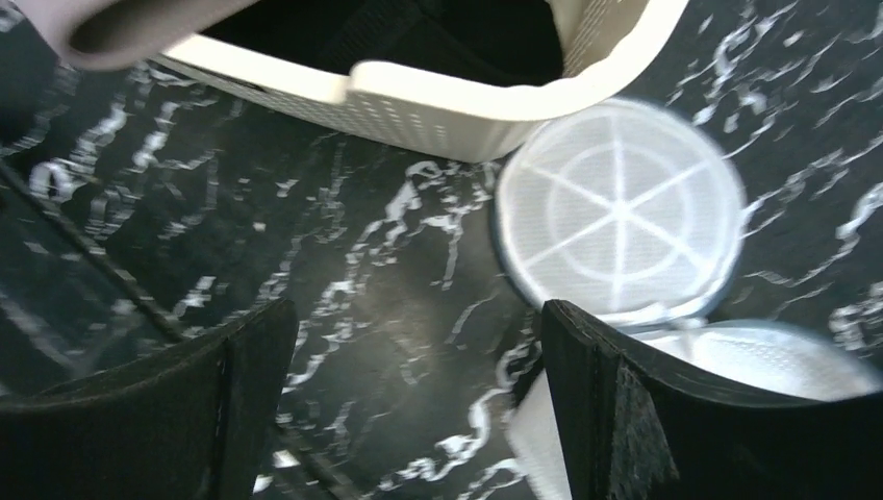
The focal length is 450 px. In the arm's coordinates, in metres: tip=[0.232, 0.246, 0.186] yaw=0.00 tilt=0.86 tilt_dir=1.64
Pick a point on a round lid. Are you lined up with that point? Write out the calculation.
Round lid: pixel (621, 197)
Spot straight below the gripper: (443, 272)
Gap right in the image ≈ 0.115 m
Gap up in the image ≈ 0.050 m
Image right, in the arm's axes = (cos(yaw), sin(yaw)) = (cos(0.00), sin(0.00)) = (1.000, 0.000)
Image up, in the arm's axes = (-sin(yaw), cos(yaw)) = (0.000, 1.000)
Move = gap right * image right + gap up * image up = 0.115 * (1.000, 0.000) + 0.050 * (0.000, 1.000) = (0.115, 0.050) m
New position = tip + move = (0.232, 0.246) + (0.115, 0.050) = (0.347, 0.296) m
Distance to move = sqrt(0.115^2 + 0.050^2) = 0.125 m
Lined up (within 0.02 m)? 0.125 >= 0.02, so no
